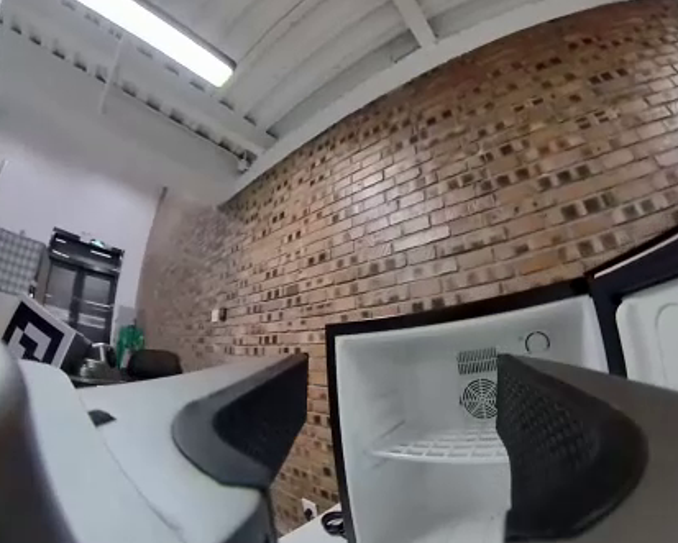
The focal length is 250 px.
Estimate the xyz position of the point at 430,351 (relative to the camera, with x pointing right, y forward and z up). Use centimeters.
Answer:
(19.3, 51.2, -18.2)

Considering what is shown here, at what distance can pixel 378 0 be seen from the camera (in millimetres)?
958

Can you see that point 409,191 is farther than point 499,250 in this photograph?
Yes

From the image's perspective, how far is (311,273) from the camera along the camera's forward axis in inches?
49.45

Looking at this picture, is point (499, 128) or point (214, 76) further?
point (214, 76)

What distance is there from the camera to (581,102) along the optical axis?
47.5 cm

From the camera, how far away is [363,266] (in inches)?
40.91

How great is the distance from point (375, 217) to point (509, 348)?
0.772 meters

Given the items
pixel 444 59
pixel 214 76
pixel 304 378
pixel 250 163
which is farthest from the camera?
pixel 250 163

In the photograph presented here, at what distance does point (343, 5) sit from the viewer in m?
1.011

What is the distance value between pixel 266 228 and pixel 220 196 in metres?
1.050

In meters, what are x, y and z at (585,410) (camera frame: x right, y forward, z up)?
(0.053, 0.036, -0.036)

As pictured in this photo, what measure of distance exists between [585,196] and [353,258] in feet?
3.003

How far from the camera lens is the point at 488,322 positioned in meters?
0.275

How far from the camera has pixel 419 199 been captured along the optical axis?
35.67 inches

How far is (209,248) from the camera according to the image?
2.315m

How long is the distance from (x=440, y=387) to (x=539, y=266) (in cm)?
46.4
